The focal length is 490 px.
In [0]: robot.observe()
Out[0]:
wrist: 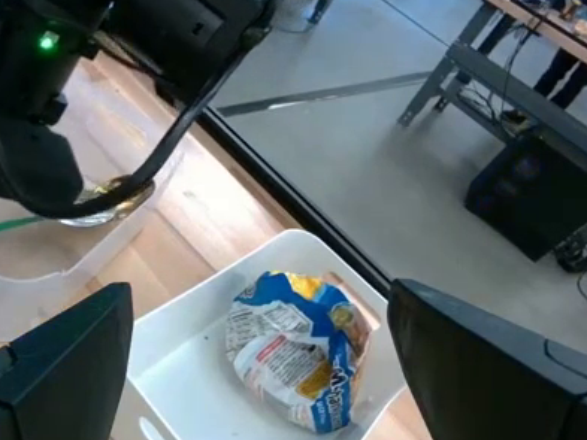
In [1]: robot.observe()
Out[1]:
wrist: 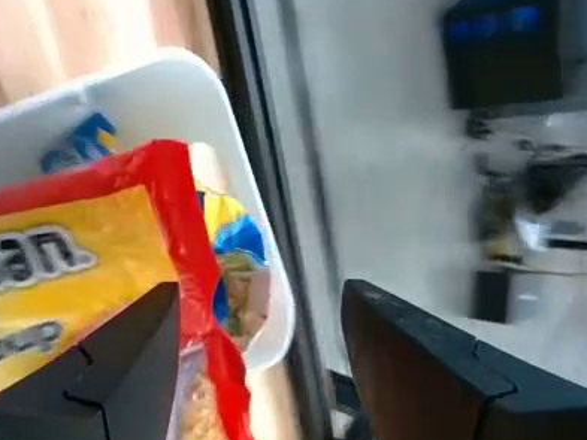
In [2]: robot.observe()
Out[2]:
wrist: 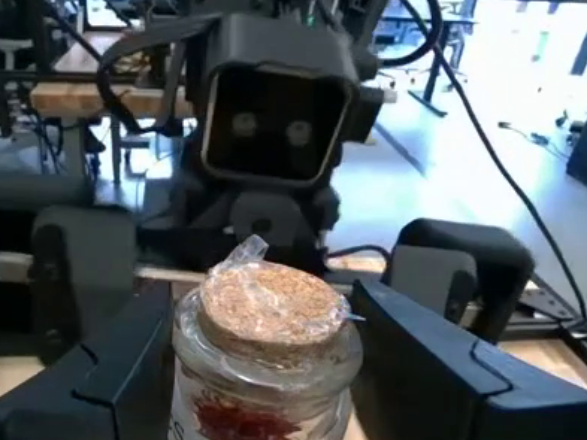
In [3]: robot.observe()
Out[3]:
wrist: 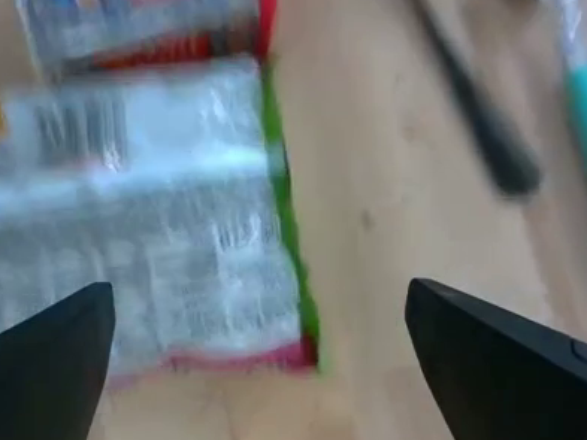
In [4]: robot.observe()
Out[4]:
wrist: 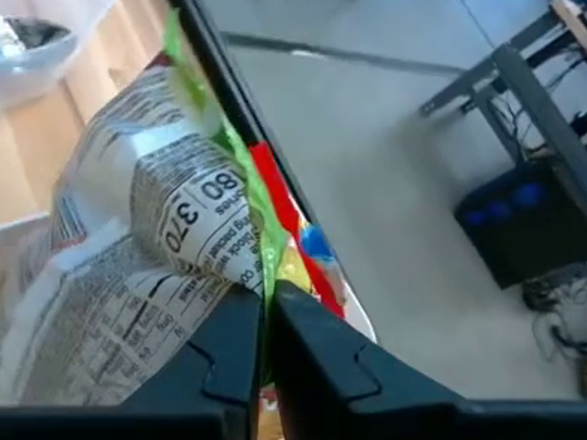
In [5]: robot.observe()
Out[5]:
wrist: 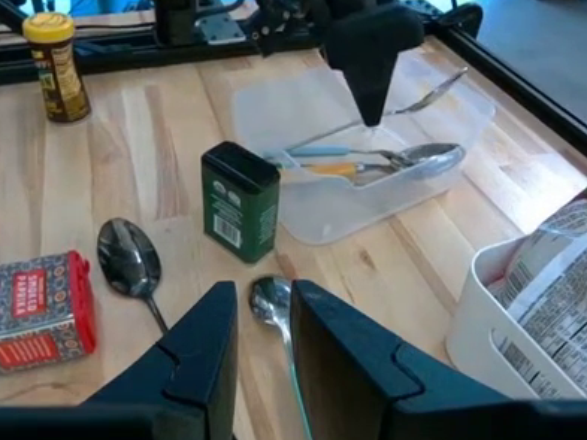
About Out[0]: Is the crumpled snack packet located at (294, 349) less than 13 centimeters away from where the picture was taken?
no
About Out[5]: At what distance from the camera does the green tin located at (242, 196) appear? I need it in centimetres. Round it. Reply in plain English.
It's roughly 34 centimeters from the lens.
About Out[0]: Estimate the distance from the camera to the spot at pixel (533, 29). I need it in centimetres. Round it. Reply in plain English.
Around 244 centimeters.
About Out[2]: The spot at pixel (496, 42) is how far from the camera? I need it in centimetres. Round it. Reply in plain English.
It's roughly 502 centimeters from the lens.
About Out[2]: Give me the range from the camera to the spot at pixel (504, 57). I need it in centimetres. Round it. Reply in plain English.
Close to 506 centimeters.
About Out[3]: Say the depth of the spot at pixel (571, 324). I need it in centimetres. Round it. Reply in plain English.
Roughly 20 centimeters from the viewpoint.
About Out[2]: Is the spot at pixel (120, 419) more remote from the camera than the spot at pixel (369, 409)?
no
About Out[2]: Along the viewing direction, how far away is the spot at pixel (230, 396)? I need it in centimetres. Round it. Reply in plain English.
8 centimeters from the camera.
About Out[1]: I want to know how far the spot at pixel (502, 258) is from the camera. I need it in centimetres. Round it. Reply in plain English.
I'd say 302 centimeters.
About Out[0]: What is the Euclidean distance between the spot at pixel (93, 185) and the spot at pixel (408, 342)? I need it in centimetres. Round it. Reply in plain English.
Around 39 centimeters, point to point.
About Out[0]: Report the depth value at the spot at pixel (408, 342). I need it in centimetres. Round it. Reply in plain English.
That's 10 centimeters.
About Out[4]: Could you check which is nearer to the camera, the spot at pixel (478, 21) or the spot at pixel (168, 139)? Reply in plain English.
The spot at pixel (168, 139), by the look of it.
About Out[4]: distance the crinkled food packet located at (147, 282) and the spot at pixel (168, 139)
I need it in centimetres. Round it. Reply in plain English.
About 4 centimeters, straight-line.
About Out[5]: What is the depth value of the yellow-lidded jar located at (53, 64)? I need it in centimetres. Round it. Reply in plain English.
46 centimeters or so.
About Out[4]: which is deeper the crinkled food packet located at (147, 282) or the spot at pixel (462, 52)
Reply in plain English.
The more distant is the spot at pixel (462, 52).
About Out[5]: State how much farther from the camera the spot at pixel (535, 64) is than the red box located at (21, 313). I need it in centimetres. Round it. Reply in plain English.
230 centimeters.
